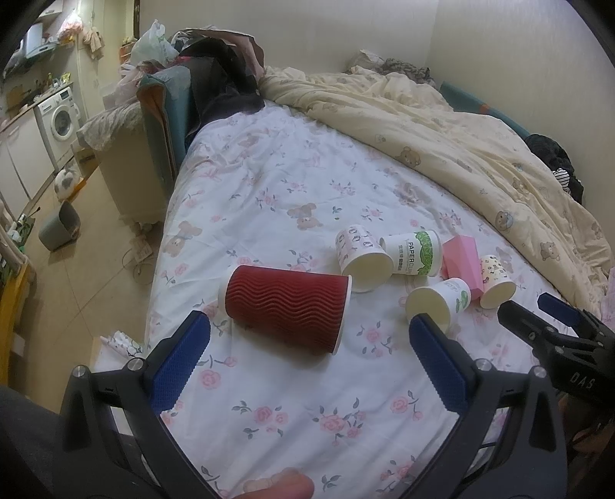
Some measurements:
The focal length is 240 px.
**Question:** Hey, how wide's the red ribbed paper cup at pixel (300,309)?
[1] 7 centimetres
[2] 12 centimetres
**Answer:** 1

**Question:** Which of the floral bedsheet at pixel (268,187) and the red ribbed paper cup at pixel (300,309) is at the front, depth-wise?
[1] the red ribbed paper cup
[2] the floral bedsheet
**Answer:** 1

